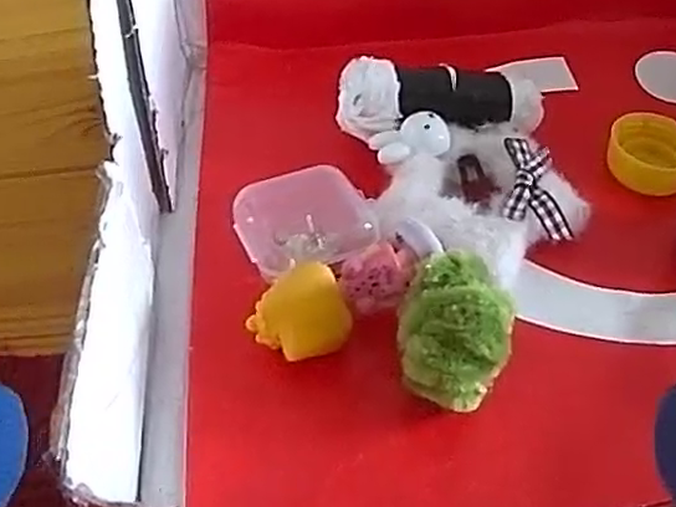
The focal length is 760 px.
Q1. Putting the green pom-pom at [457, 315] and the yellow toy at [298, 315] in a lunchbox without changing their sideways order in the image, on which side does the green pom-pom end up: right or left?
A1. right

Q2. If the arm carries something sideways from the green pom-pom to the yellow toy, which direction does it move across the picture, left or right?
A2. left

